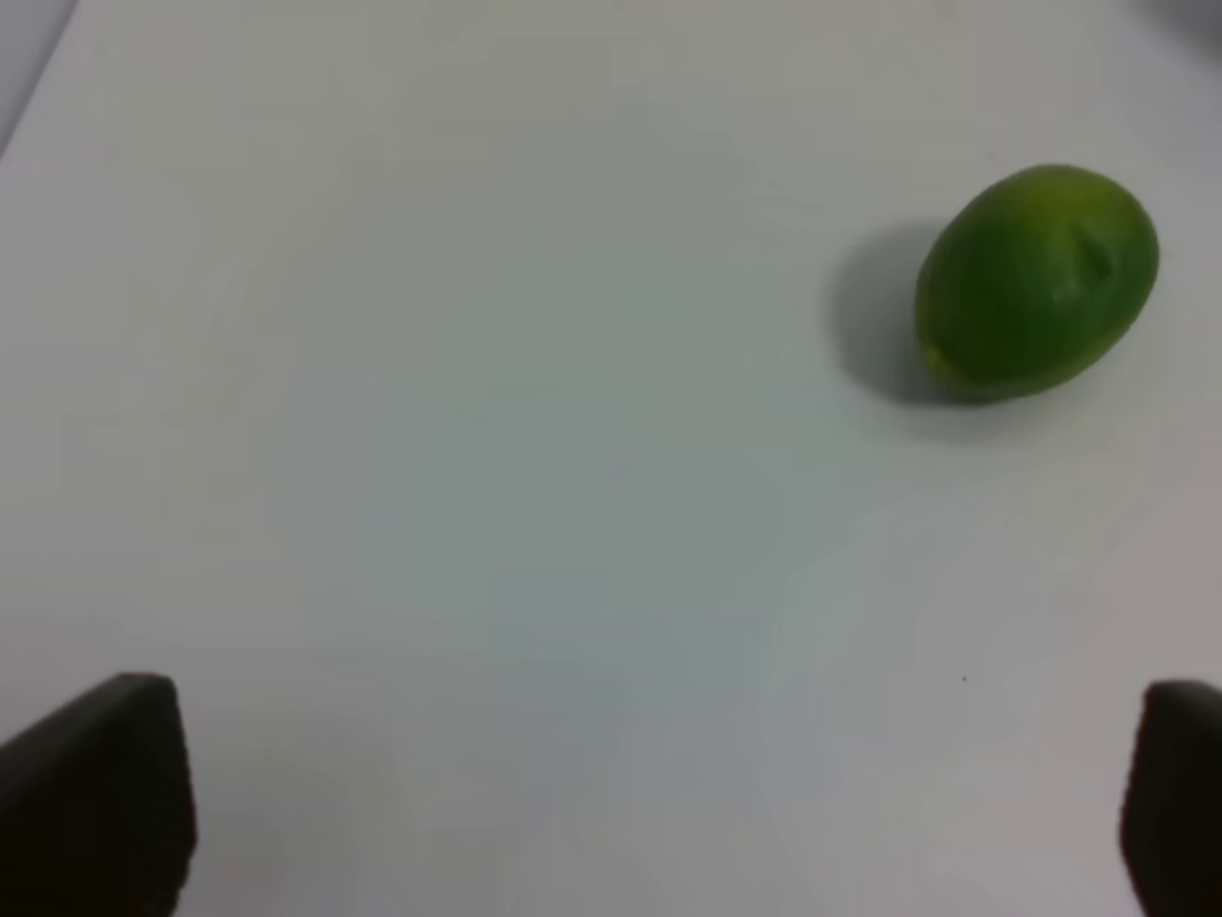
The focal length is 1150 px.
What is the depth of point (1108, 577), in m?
0.38
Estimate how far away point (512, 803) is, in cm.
34.3
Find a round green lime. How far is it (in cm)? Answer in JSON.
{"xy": [1037, 281], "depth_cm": 35.8}
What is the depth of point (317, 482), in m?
0.40
